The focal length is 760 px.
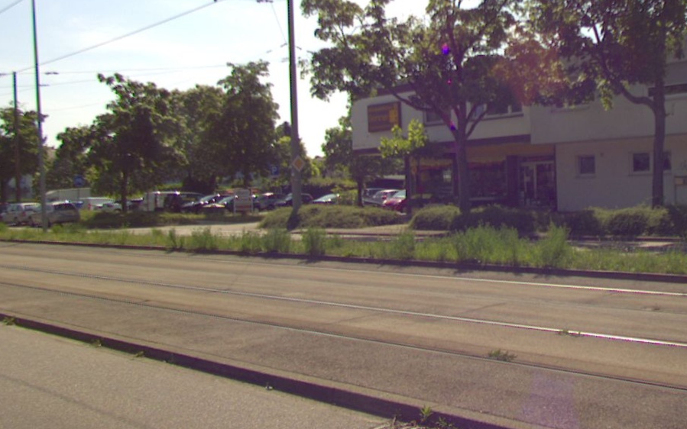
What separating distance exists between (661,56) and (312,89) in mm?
12032

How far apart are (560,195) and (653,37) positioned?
12013mm

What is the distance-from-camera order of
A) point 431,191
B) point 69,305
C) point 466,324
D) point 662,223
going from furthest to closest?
point 431,191, point 662,223, point 69,305, point 466,324

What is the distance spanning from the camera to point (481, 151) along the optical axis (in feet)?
124

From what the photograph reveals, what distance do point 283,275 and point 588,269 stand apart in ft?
19.4

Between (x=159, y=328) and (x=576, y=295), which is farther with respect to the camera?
(x=576, y=295)

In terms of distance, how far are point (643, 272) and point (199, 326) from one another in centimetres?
648

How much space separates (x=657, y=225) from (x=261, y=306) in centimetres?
1419

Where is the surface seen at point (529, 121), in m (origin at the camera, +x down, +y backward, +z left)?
(-4.01, -32.94, -8.29)

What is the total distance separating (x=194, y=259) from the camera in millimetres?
19455

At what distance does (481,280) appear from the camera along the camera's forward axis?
1253cm

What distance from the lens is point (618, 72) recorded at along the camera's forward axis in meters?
21.6

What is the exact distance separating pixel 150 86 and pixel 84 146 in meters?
5.51

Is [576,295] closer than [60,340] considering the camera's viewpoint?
No

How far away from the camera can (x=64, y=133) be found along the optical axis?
161ft

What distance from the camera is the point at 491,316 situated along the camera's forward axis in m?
8.73

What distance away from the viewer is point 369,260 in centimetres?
1554

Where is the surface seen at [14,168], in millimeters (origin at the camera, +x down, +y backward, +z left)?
(-3427, -61096, 24160)

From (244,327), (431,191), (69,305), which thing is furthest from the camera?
(431,191)

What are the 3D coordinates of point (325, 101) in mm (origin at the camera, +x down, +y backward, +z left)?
(-3925, -27470, 539)

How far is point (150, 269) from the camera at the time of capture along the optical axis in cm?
1772

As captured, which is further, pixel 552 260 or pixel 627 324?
pixel 552 260

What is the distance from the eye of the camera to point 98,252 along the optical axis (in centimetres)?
2404
